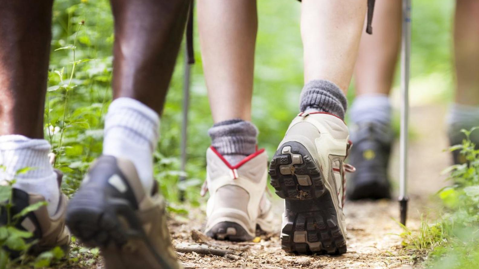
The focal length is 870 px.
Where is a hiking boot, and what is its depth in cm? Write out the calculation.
Location: (312, 183)
Endpoints: (312, 253), (313, 113)
Size in the image = sqrt((313 - 312)^2 + (253 - 113)^2) = 140 px
True size: about 21.5 cm
Distance from the camera = focal length * true size / size in the image = 870 * 21.5 / 140 = 133.6 cm
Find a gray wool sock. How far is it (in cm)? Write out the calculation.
Location: (234, 139)
Endpoints: (208, 133), (255, 144)
Size in the image = sqrt((255 - 208)^2 + (144 - 133)^2) = 48 px
True size: about 8.7 cm
Distance from the camera = focal length * true size / size in the image = 870 * 8.7 / 48 = 157.7 cm
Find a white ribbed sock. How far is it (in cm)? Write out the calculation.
Location: (133, 136)
Endpoints: (121, 98), (150, 193)
Size in the image = sqrt((150 - 121)^2 + (193 - 98)^2) = 99 px
True size: about 12.0 cm
Distance from the camera = focal length * true size / size in the image = 870 * 12.0 / 99 = 105.5 cm
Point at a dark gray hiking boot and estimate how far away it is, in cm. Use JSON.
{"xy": [126, 231], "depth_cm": 101.6}
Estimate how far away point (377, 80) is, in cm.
219.0
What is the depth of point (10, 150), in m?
1.14
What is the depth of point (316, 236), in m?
1.36
